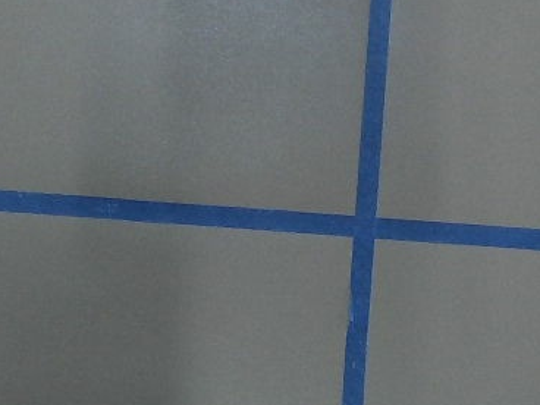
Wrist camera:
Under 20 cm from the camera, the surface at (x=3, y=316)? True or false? false
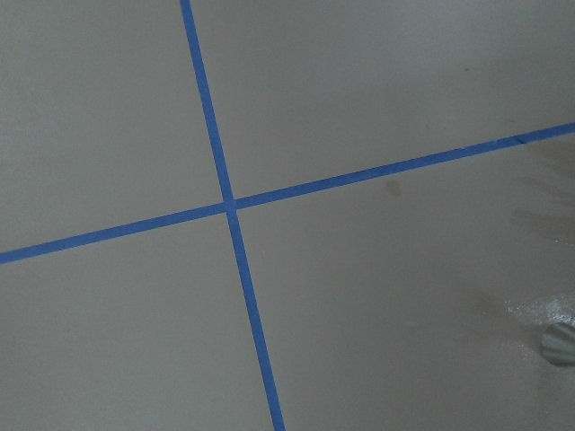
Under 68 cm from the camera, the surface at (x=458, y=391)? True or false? true
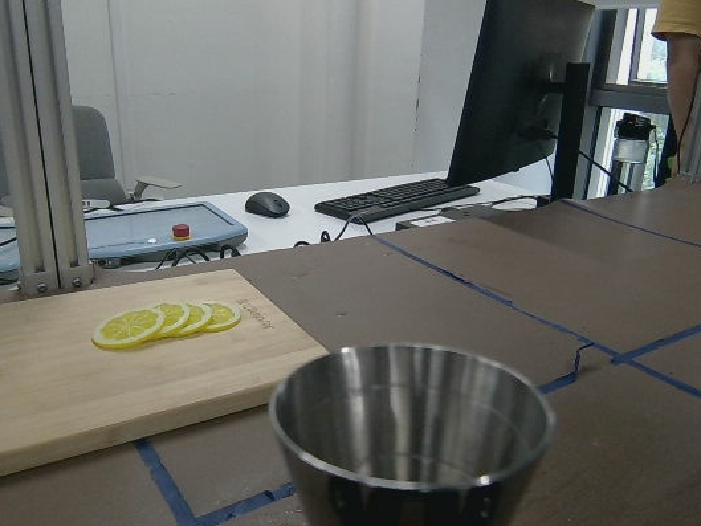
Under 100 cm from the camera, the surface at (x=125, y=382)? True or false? true
